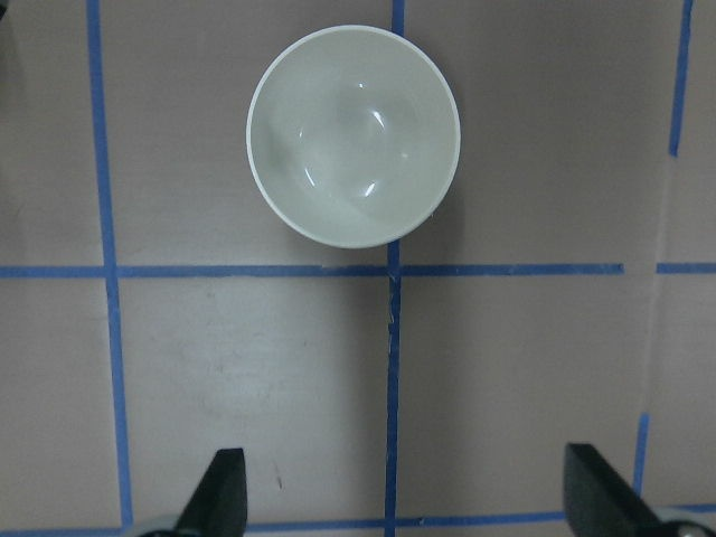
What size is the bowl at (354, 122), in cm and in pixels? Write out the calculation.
Actual span ~ 15.4 cm
Opposite edges: (352, 26), (352, 247)
Span in pixels = 247 - 26 = 221 px
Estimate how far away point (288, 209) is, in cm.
38.6
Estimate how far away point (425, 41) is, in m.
0.425
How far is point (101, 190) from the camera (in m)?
0.424
